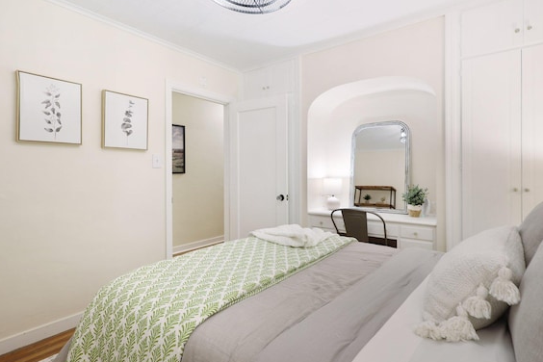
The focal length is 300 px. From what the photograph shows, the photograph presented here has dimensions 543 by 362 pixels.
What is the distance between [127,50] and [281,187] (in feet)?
6.56

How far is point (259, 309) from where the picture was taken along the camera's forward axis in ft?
3.64

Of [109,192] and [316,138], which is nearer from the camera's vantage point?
[109,192]

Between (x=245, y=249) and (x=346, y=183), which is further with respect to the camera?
(x=346, y=183)

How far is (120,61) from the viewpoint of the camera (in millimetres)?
2757

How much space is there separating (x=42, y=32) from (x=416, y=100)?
3.46m

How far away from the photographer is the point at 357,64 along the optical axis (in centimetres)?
298

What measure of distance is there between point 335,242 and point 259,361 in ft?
4.19

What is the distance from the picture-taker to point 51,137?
232 cm

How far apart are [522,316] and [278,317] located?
2.28ft

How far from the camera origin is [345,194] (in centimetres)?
373

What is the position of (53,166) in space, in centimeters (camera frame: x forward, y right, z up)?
(236, -167, 12)

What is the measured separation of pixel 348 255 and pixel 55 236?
2202mm

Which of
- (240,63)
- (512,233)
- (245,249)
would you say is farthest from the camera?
(240,63)

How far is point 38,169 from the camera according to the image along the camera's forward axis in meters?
2.29

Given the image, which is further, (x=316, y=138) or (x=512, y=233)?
(x=316, y=138)

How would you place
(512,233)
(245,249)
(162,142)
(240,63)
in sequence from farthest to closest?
(240,63), (162,142), (245,249), (512,233)

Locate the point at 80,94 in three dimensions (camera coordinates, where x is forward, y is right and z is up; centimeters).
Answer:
(247, -155, 70)

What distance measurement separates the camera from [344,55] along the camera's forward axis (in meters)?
3.07

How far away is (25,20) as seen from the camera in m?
2.23

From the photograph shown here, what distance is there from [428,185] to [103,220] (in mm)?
3196

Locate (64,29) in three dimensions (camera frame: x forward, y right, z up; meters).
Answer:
(2.41, -1.64, 1.21)

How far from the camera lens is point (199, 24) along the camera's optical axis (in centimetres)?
274
